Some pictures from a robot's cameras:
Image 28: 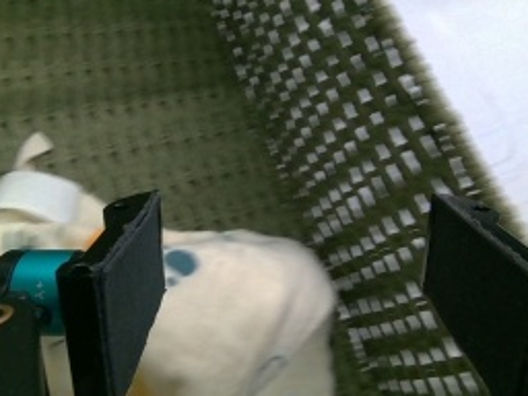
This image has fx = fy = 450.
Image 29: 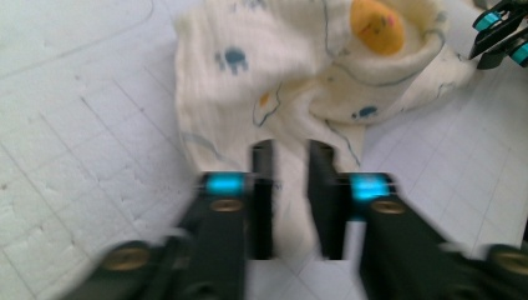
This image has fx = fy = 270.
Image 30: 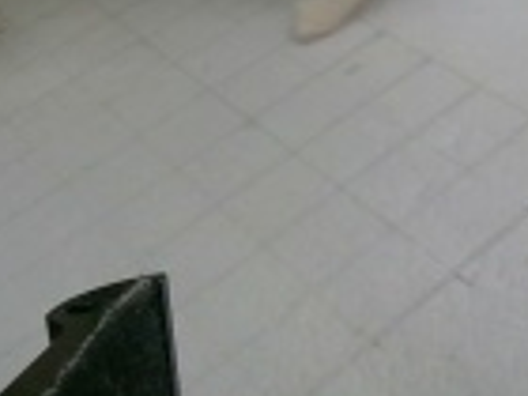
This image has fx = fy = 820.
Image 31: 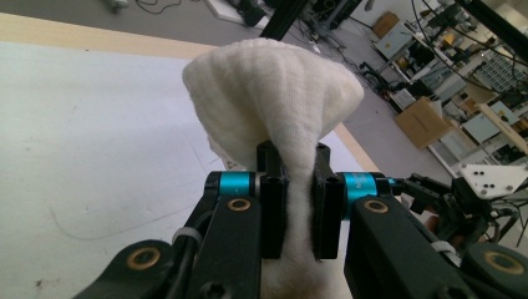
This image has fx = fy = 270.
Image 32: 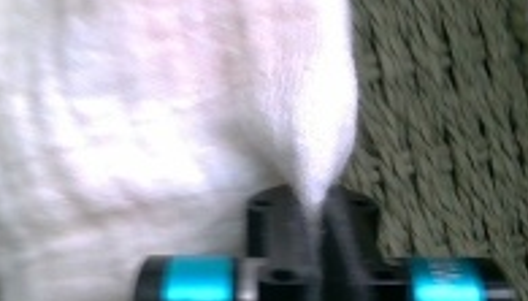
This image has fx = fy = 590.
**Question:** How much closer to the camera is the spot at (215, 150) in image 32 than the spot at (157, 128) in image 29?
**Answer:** 1.5 in.

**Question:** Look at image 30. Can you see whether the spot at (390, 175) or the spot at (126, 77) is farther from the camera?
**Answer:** The spot at (126, 77).

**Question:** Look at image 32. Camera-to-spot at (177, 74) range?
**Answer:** About 4.2 in.

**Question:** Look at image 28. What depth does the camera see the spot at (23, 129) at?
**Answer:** About 8.7 in.

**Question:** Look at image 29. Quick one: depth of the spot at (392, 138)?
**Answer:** About 7.6 in.

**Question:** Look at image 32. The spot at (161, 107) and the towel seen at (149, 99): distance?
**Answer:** About 0.1 in.

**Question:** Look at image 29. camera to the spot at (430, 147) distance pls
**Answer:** About 7.9 in.

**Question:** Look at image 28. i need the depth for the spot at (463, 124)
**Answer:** About 13.5 in.

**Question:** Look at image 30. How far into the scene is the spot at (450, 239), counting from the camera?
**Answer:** About 7.1 in.

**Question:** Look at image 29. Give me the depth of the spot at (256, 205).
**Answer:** About 3.2 in.

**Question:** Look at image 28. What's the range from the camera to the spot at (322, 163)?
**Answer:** About 8.7 in.

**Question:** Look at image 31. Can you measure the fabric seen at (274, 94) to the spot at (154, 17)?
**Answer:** About 71.7 in.

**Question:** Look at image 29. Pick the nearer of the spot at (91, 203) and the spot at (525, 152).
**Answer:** The spot at (91, 203).

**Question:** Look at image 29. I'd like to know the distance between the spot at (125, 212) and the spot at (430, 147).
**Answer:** About 8.1 in.

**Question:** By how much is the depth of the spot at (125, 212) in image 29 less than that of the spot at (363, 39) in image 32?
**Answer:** 1.0 in.

